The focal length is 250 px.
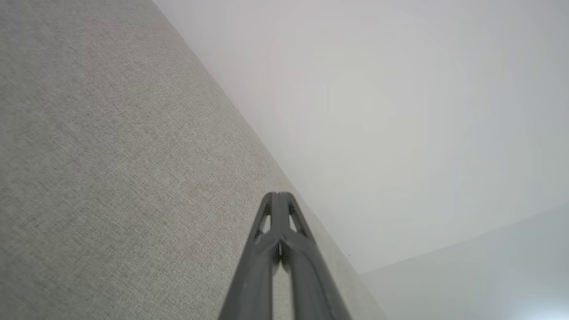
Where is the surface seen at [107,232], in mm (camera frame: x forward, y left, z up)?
(160, 115, -47)

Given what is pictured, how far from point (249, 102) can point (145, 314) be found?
50.2cm

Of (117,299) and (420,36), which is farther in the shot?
(420,36)

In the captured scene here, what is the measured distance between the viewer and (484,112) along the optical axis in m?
0.568

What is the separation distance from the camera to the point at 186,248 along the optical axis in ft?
0.665

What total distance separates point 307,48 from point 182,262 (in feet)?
1.593

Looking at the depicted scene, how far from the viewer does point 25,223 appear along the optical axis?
0.419 ft

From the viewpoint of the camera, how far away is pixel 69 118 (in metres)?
0.170

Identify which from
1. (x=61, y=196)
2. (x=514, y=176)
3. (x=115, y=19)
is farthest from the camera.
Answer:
(x=514, y=176)

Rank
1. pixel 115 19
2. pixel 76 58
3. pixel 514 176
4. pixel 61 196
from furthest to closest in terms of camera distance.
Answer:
pixel 514 176 → pixel 115 19 → pixel 76 58 → pixel 61 196

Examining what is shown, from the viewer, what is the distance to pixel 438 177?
26.45 inches

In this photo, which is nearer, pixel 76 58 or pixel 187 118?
pixel 76 58

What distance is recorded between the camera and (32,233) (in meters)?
0.129

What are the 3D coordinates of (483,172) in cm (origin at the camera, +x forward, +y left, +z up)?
(65.5, -51.8, -3.3)

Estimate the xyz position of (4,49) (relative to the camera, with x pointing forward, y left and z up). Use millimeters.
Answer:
(155, 187, 74)

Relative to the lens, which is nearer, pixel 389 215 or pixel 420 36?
pixel 420 36

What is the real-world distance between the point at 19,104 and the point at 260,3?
1.530ft

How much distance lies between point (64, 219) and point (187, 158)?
119 mm

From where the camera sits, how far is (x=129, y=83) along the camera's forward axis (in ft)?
0.773

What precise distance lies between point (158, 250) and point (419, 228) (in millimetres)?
778

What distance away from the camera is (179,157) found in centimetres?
24.3

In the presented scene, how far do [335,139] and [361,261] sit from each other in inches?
18.24

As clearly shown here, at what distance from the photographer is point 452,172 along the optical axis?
663 mm
